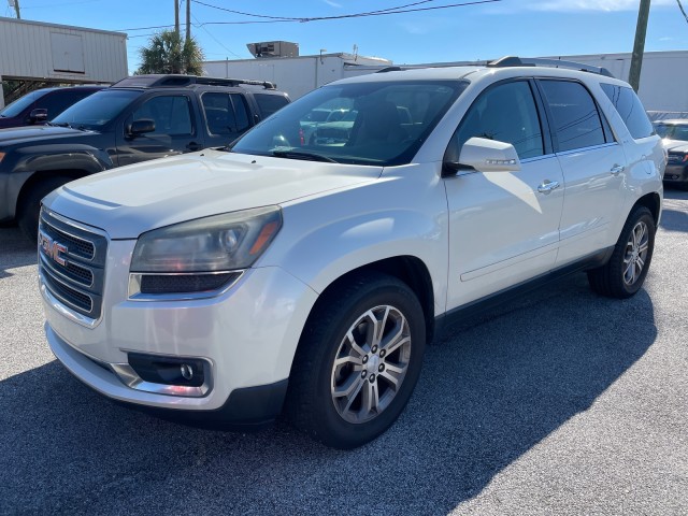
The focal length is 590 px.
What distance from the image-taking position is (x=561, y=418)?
3143 millimetres

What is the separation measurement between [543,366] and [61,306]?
112 inches

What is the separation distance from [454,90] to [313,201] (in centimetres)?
135

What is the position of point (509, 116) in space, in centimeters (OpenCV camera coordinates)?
(102, -87, 362)

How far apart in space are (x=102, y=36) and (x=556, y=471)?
25978 millimetres

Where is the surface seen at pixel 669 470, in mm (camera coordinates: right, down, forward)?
(1505, 982, 2715)

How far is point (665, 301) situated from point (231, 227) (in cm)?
431

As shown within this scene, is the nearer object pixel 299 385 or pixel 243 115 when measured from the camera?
pixel 299 385

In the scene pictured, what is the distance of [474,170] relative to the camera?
3182 millimetres

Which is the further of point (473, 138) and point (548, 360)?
point (548, 360)

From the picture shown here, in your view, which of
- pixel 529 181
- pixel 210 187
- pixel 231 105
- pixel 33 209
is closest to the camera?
pixel 210 187

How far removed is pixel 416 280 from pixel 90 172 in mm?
4653

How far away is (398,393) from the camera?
2.97m

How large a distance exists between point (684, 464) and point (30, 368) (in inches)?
141

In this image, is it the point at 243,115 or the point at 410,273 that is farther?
the point at 243,115

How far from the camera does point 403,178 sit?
9.38ft

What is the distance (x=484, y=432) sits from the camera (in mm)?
2982

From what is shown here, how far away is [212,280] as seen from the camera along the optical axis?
2258 mm

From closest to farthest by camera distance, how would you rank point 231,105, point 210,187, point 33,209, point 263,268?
1. point 263,268
2. point 210,187
3. point 33,209
4. point 231,105

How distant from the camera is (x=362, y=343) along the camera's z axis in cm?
277

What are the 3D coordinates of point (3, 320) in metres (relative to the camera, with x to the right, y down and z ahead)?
(-2.48, 0.46, 4.28)

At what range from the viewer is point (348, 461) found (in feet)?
8.93

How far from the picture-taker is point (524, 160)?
3600 millimetres
